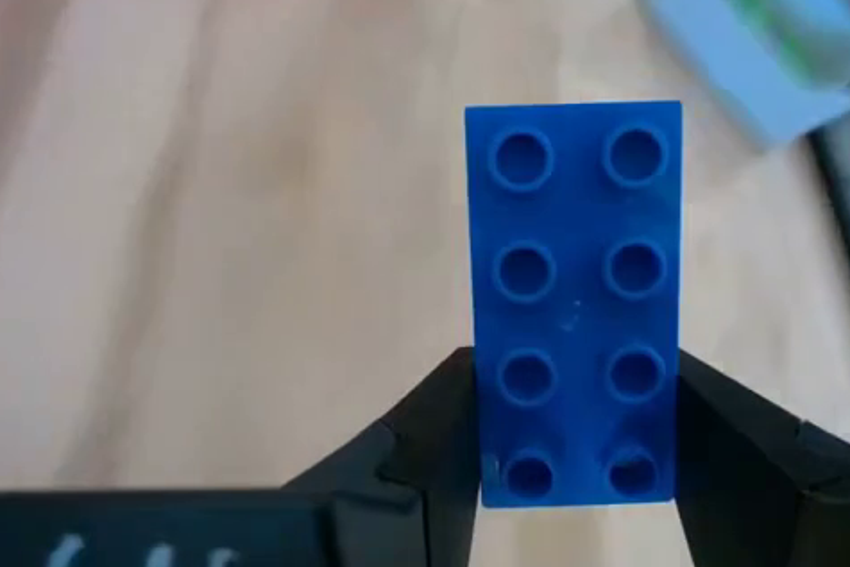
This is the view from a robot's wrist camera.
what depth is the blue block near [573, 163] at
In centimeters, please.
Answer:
Approximately 8.3 cm
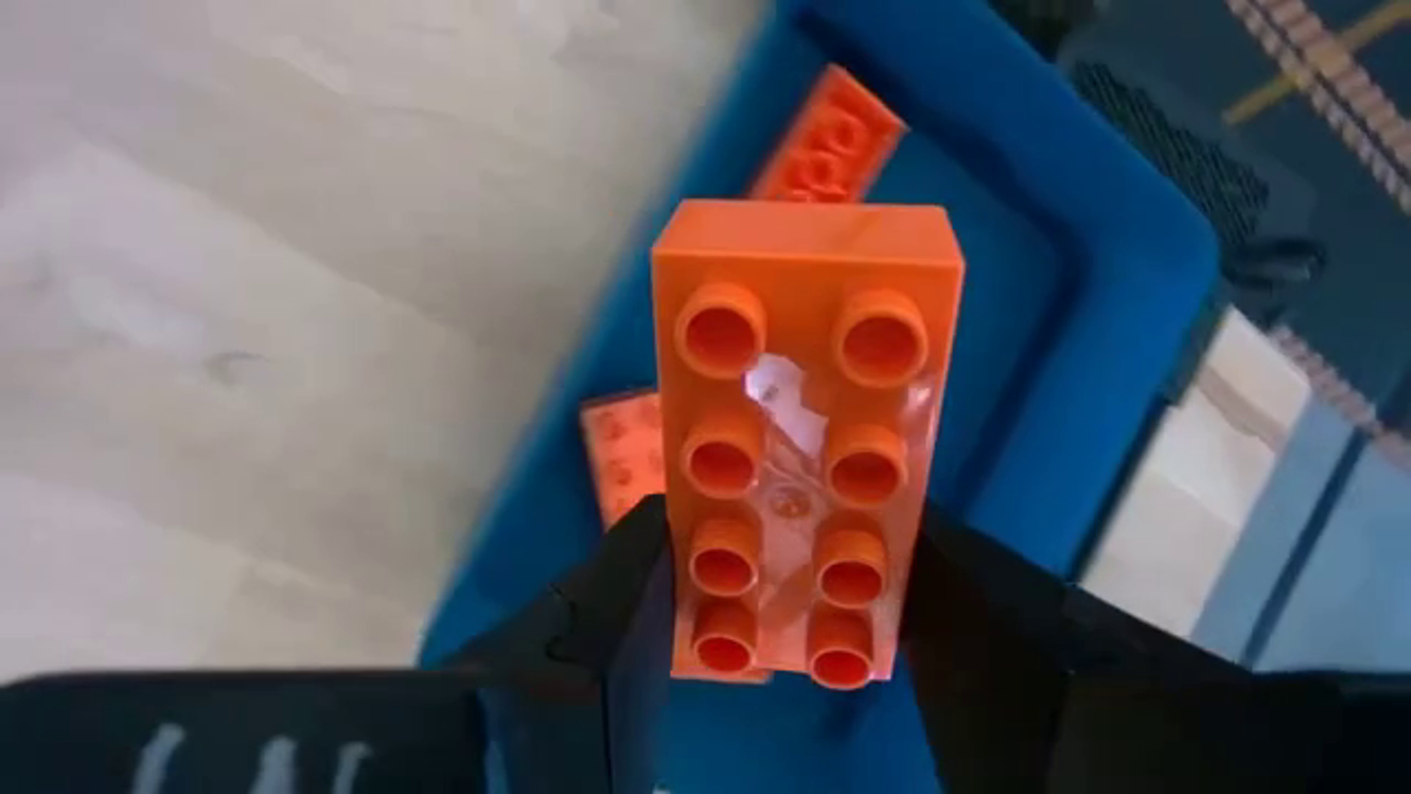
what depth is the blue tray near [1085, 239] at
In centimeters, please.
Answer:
Approximately 28.2 cm
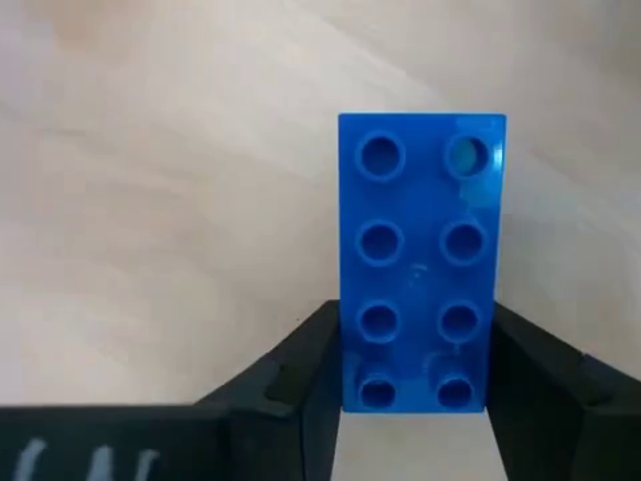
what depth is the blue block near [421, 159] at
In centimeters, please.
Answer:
Approximately 8.1 cm
